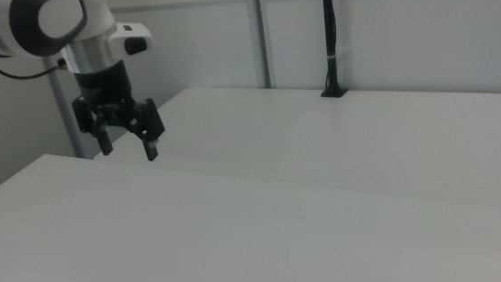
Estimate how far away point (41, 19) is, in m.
0.65
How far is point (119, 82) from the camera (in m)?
0.81
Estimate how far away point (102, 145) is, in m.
0.91
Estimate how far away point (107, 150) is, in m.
0.92
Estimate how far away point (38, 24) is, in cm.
65.0
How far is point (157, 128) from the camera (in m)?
0.85
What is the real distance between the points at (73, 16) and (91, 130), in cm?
24.7
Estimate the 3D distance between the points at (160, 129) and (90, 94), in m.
0.12
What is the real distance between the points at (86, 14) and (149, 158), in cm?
24.8
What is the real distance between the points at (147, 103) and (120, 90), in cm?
4.4
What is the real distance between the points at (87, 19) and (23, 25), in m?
0.11
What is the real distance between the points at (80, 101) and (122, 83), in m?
0.10
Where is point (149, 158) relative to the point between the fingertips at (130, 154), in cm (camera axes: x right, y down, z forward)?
3.6, 0.9, -3.1
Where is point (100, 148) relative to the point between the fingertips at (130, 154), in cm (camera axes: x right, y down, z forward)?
-5.1, -1.1, 0.5
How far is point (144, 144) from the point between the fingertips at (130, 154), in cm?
5.9
